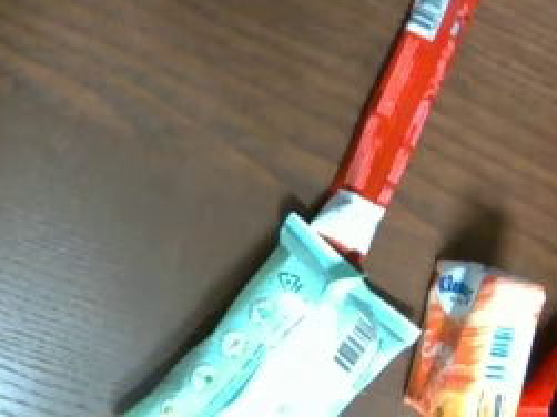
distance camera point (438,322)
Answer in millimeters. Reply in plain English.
Point (438,322) lies at roughly 353 mm from the camera.
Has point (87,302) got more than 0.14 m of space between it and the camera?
yes
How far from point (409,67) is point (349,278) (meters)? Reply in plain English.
Straight-line distance, point (349,278) to point (409,67): 0.104 m.
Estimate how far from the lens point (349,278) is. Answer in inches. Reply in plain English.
From the viewpoint of this photo, point (349,278) is 13.4 in away.
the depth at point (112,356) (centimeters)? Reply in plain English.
The distance between the lens and point (112,356) is 33.8 cm.
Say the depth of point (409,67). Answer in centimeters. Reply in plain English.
The camera sees point (409,67) at a depth of 34.7 cm.
